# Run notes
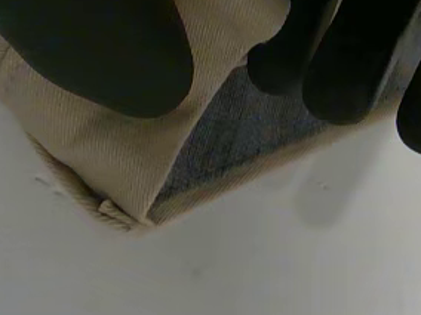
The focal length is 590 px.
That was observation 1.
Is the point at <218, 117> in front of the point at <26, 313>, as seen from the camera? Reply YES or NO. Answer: NO
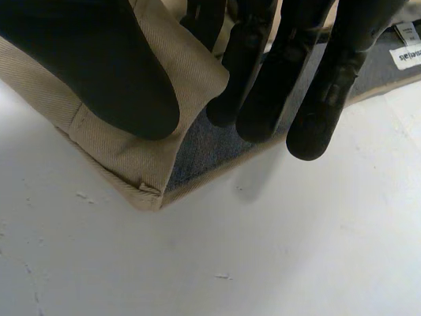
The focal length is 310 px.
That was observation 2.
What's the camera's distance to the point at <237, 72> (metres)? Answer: 0.131 meters
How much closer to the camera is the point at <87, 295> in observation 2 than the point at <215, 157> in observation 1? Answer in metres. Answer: 0.032 meters
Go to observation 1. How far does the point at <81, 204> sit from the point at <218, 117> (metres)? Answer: 0.040 meters
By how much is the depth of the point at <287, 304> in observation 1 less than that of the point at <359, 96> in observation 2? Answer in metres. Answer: 0.059 meters
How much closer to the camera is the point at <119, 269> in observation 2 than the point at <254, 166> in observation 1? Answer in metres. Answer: 0.028 meters
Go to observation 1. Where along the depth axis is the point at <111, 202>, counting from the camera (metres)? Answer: 0.132 meters
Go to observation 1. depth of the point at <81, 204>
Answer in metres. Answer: 0.134 meters
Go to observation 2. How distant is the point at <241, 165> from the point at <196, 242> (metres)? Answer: 0.043 meters
